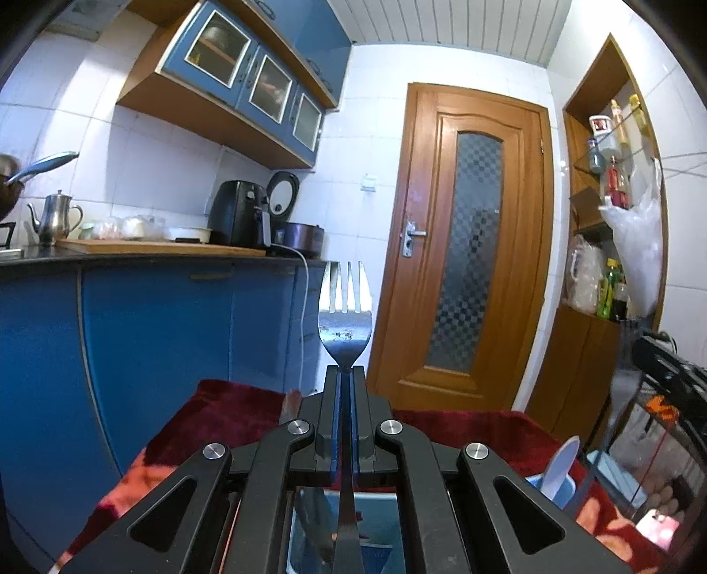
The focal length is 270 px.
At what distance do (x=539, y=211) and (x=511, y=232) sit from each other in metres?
0.218

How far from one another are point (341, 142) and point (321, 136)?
0.448 feet

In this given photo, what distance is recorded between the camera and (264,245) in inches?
40.22

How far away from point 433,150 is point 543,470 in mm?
1429

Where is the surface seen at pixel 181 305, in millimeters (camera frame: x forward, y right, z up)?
(573, -400, -9)

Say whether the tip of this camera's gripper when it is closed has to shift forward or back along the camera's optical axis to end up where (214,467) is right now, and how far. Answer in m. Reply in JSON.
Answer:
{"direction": "back", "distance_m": 0.073}

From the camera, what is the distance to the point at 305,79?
1.033 meters

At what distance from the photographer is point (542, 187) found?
1071 millimetres

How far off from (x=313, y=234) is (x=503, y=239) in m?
0.950

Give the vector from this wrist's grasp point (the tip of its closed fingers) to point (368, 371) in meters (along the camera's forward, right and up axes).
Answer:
(1.331, 0.116, -0.345)

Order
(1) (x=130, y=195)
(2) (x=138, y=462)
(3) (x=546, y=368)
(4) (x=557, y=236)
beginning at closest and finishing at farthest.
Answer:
1. (2) (x=138, y=462)
2. (1) (x=130, y=195)
3. (3) (x=546, y=368)
4. (4) (x=557, y=236)

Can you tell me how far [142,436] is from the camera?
47.0 cm

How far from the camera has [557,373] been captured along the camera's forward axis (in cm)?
88.7

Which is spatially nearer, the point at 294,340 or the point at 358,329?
the point at 358,329

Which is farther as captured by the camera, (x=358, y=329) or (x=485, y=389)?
(x=485, y=389)

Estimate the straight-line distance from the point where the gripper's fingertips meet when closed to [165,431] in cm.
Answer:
28.1

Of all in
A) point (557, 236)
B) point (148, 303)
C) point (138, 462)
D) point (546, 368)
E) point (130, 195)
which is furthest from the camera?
point (557, 236)

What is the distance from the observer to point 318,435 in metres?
0.077

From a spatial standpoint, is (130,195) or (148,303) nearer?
(148,303)

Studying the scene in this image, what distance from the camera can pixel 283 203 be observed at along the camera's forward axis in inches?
55.30

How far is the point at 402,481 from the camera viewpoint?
5.8 cm

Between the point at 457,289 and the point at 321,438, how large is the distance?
4.393 feet

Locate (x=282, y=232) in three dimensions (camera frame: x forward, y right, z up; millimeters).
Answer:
(1266, -317, 337)

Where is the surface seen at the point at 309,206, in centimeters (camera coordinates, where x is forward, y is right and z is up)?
(148.4, -21.5, 54.7)

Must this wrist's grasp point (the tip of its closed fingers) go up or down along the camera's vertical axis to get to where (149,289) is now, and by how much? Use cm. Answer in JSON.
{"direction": "up", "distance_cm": 6.1}

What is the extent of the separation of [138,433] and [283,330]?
0.716 m

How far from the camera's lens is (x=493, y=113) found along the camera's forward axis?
1.084m
